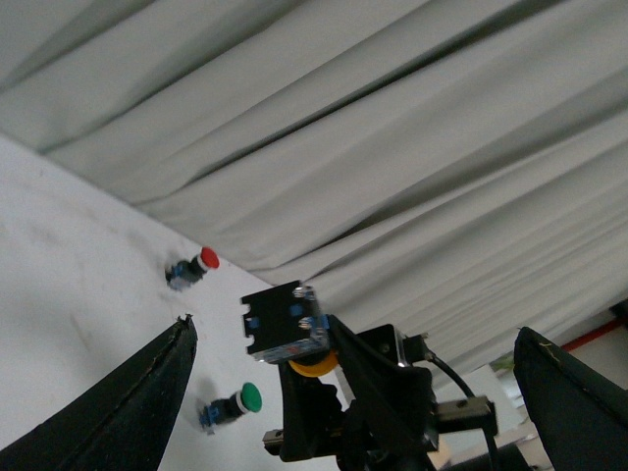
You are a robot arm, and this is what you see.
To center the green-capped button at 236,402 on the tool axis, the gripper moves 0.10 m left and 0.34 m down.
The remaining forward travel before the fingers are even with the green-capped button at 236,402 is 0.24 m.
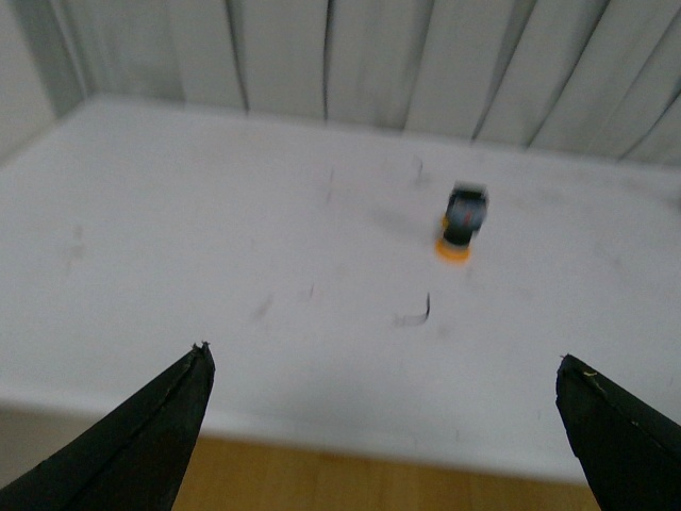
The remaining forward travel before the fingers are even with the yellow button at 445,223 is 0.32 m.
